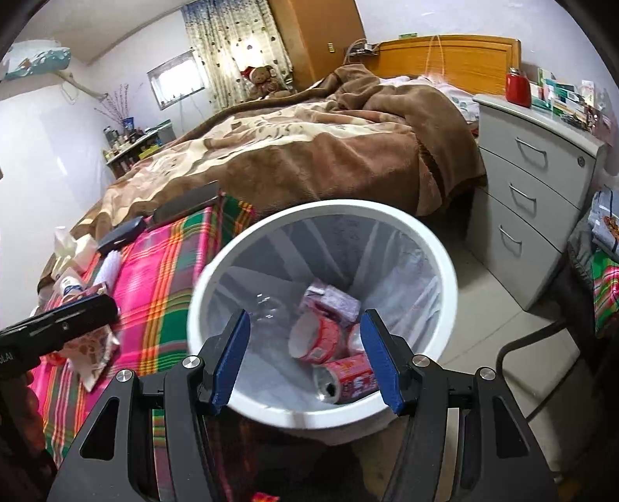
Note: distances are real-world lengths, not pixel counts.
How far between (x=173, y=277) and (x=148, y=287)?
0.146ft

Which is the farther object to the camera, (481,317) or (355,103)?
(355,103)

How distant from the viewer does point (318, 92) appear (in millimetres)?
1245

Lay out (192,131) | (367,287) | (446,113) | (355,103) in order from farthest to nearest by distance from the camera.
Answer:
(192,131), (355,103), (446,113), (367,287)

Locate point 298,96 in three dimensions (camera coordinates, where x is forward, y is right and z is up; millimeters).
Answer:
(1262, -60, 954)

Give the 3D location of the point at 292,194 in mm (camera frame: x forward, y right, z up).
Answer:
(570, -40, 137)

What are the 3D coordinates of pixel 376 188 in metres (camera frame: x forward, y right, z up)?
(0.578, 0.171, 0.159)

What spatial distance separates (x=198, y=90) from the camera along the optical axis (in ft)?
6.419

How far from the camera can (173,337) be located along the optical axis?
0.193 m

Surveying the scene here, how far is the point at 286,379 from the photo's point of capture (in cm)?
23.1

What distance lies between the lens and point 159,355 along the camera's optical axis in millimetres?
179

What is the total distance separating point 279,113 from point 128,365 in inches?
49.46

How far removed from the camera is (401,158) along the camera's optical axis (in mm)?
567

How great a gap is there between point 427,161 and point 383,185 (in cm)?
14.4

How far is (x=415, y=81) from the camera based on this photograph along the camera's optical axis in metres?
0.884

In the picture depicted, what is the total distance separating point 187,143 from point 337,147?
1015 millimetres

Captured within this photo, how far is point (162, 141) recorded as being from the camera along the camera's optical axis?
1.850m

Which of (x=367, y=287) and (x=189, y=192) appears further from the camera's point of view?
(x=189, y=192)

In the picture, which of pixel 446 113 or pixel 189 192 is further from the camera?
pixel 446 113

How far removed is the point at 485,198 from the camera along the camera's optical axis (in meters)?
0.600

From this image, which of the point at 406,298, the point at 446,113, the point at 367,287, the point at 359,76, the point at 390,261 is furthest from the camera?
the point at 359,76

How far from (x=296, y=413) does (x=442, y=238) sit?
0.919m

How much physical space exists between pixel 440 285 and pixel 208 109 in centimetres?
274.0
